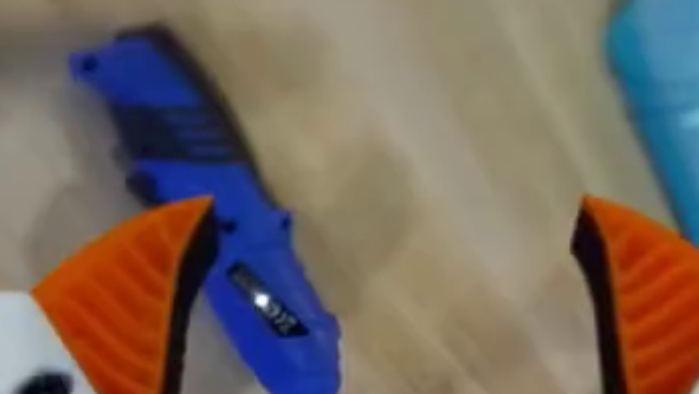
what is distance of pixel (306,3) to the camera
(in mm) 365 millimetres.
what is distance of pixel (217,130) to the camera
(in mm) 315 millimetres.
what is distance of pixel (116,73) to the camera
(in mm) 306 millimetres.
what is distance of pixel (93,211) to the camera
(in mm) 344 millimetres.
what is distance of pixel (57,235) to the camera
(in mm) 339 millimetres.
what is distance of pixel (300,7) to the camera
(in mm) 365 millimetres.
